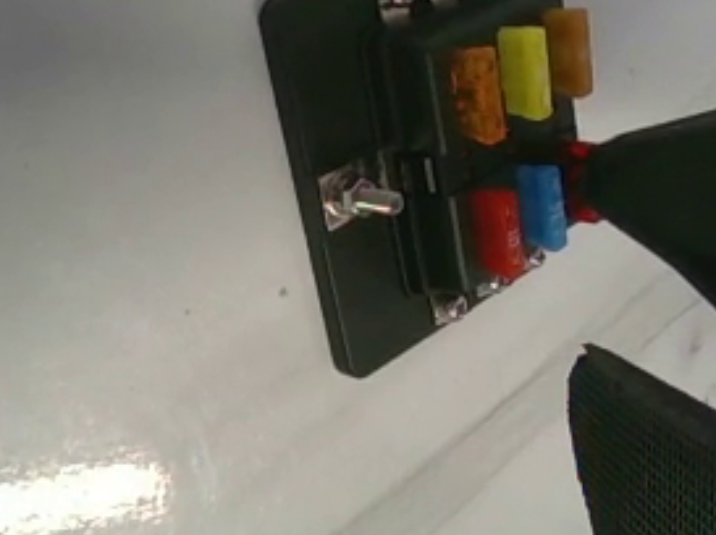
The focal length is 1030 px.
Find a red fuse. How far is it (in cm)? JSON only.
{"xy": [497, 226], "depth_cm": 20.7}
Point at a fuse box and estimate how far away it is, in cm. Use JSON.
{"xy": [431, 69], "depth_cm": 19.8}
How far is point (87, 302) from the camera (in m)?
0.182
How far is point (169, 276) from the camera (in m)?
0.191
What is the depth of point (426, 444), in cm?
24.6
